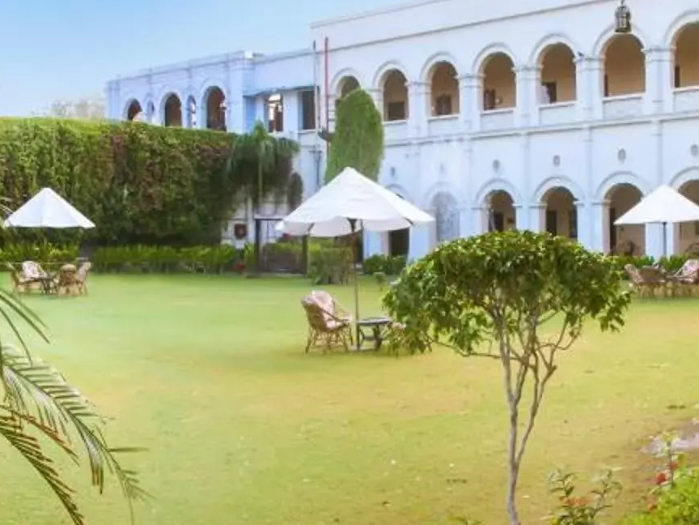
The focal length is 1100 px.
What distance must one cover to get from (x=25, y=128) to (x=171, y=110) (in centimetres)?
1385

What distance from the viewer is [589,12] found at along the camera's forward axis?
2981 cm

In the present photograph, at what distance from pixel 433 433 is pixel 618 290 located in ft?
11.6

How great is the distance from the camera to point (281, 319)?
18631 millimetres

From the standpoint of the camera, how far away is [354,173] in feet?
47.5

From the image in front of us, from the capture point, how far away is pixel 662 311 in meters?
19.0

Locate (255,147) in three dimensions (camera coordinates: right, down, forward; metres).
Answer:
(-2.78, -3.78, 37.17)

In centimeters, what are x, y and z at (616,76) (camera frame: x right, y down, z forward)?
(803, -558, 3216)

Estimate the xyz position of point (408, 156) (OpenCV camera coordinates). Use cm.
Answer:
(198, -335, 3524)

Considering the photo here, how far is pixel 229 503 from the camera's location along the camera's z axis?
7406mm

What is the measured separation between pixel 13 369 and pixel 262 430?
5667 mm

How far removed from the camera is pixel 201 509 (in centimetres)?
731

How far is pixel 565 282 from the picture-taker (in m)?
5.69

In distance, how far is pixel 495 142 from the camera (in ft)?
107

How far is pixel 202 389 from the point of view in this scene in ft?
38.7

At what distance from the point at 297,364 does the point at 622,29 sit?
10.7m

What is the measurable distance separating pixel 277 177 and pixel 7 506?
30.7m

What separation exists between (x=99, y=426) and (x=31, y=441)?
4135mm
